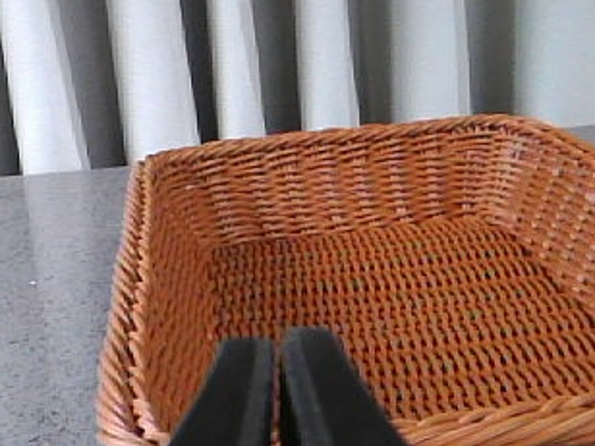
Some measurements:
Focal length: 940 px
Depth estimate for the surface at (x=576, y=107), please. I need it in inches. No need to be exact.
Roughly 31 inches.

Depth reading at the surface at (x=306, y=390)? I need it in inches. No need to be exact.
Roughly 4 inches.

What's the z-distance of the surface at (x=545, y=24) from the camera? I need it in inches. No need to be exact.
Roughly 29 inches.

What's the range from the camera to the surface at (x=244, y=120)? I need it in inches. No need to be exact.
Roughly 30 inches.

